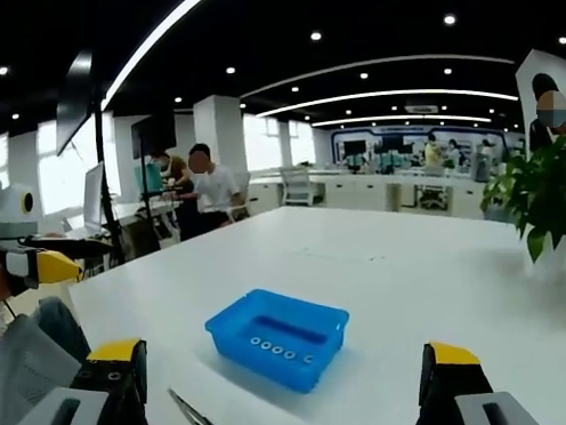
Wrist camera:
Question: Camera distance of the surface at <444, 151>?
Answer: 13.3 feet

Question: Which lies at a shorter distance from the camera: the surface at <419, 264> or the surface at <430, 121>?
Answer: the surface at <419, 264>

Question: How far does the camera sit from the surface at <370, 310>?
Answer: 1.2 feet

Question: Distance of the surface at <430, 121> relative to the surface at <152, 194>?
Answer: 19.2 feet

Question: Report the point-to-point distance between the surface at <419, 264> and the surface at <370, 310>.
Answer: 0.8 feet

